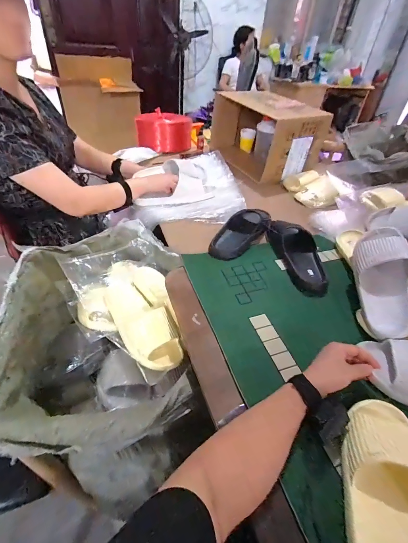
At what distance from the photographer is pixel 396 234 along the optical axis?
630 millimetres

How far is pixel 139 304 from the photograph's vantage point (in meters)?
0.662

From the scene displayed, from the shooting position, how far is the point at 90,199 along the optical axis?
2.630ft

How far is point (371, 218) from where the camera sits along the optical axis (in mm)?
696

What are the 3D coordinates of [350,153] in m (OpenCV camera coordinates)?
(0.683, -0.550, 1.283)

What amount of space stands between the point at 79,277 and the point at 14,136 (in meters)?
0.369

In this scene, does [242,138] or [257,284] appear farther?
[242,138]

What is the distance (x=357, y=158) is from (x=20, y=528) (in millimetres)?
1802

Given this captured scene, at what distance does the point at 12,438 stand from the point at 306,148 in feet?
3.845

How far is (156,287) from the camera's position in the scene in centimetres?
70.4

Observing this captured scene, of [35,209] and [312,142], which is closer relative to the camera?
[35,209]

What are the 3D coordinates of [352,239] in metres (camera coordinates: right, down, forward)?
(0.414, -0.090, 0.768)

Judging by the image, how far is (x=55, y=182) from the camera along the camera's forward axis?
0.743m

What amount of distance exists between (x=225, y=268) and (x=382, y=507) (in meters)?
0.481

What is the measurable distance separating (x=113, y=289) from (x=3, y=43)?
24.82 inches

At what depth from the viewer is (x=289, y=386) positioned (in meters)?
0.418

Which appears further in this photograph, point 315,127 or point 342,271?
point 315,127

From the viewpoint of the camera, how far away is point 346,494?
0.369m

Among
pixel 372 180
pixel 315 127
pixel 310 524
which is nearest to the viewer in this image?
pixel 310 524

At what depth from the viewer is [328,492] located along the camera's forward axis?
0.374 meters

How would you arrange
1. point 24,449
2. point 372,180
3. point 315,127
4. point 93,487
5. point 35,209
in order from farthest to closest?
point 372,180
point 315,127
point 35,209
point 93,487
point 24,449

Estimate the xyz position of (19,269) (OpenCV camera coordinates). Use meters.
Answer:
(-0.400, -0.005, 0.596)

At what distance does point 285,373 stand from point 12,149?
797 mm
